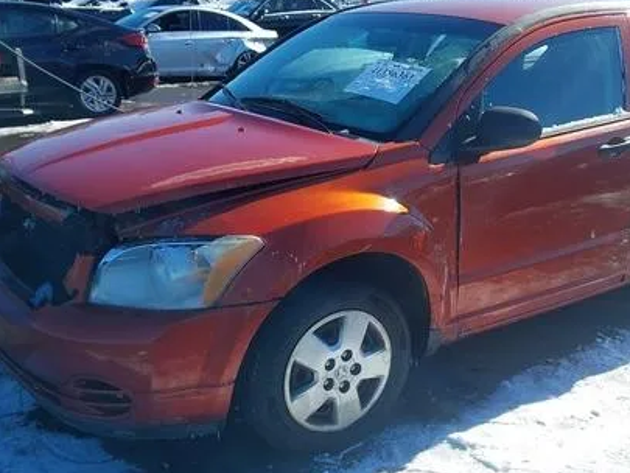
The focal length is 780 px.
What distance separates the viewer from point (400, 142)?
3.16 metres

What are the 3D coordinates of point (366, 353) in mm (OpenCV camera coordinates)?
(207, 471, 3148)

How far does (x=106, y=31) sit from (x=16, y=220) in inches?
320

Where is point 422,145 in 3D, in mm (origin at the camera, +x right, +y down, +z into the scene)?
(436, -370, 3162)

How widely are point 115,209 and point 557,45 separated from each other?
223cm

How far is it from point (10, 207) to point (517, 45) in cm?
231

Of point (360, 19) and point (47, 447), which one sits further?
point (360, 19)

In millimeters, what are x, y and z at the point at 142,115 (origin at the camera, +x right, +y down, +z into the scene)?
(-843, -592, 3910)

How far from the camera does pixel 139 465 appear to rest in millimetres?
3095

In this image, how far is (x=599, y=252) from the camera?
3859mm

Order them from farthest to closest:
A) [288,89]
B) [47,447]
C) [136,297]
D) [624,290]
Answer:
[624,290] > [288,89] > [47,447] > [136,297]

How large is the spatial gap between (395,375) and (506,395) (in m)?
0.66

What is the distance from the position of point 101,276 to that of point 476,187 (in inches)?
61.2

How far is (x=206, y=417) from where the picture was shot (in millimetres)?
2809

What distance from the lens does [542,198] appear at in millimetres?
3526

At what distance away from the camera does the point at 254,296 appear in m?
2.72

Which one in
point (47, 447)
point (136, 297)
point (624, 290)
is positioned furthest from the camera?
point (624, 290)

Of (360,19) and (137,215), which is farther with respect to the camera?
(360,19)

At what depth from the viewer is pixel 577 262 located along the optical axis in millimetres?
3779

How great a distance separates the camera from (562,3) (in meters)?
3.86

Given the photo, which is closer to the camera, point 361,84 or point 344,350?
point 344,350

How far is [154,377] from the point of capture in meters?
2.68

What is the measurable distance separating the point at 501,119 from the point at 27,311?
1954 mm
